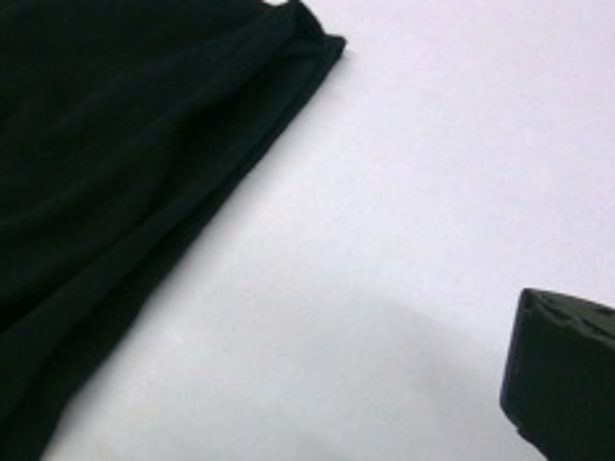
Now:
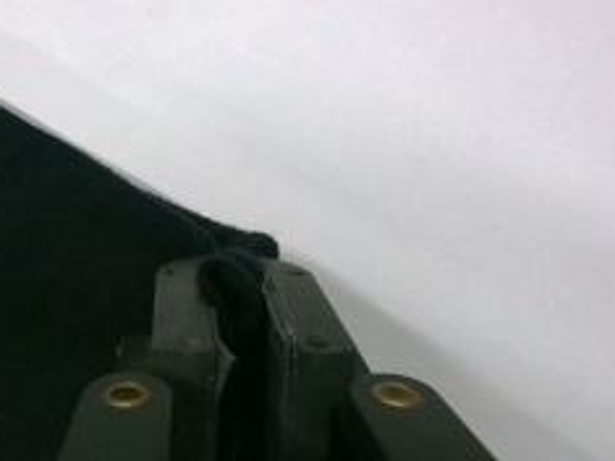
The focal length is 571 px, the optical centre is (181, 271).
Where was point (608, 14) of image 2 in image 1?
out of view
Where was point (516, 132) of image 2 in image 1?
out of view
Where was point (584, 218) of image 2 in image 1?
[411, 12]
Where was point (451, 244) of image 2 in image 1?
[337, 28]
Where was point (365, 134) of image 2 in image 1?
out of view
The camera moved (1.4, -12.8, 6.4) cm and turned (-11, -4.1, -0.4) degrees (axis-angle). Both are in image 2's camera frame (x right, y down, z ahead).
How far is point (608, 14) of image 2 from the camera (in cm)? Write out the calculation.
In image 1: out of view, so can't triangulate
Depth ≈ 14.8 cm
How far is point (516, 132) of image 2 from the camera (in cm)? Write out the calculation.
In image 1: out of view, so can't triangulate
Depth ≈ 13.9 cm
